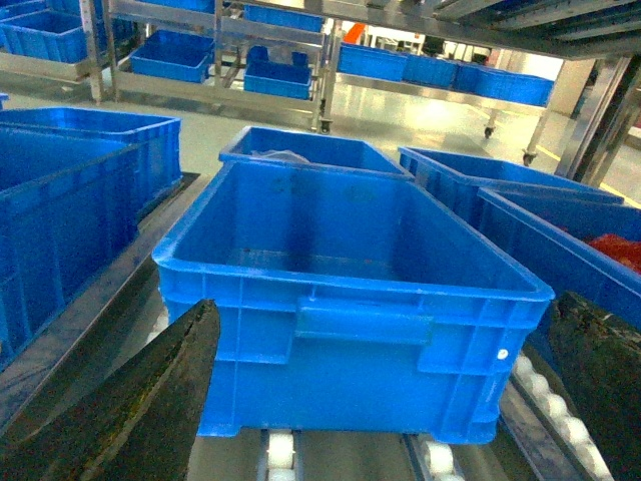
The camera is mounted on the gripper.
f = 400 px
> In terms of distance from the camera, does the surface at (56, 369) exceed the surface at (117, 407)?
Yes
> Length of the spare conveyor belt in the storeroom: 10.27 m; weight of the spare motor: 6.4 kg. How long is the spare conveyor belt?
10.27 m
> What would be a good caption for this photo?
A gripper reaches toward a blue crate on a roller rack.
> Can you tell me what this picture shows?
Several blue plastic crates sit on metal racks fitted with rows of small white rollers, with dark gripper fingers reaching in from both sides at the front.
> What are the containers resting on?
They rest on metal racks with white rollers.
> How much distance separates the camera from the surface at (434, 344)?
I'd estimate 0.322 metres.
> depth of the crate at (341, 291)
Estimated at 0.290 metres.
